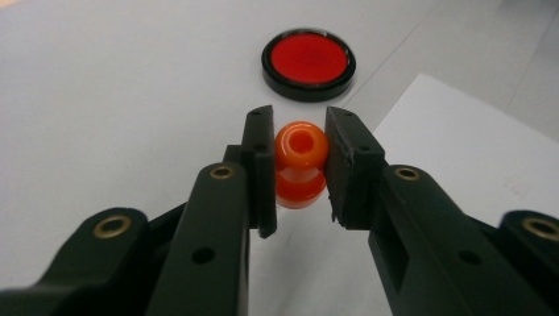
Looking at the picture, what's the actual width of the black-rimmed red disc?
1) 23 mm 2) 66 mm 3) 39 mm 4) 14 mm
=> 2
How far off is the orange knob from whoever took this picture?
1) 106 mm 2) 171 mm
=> 1
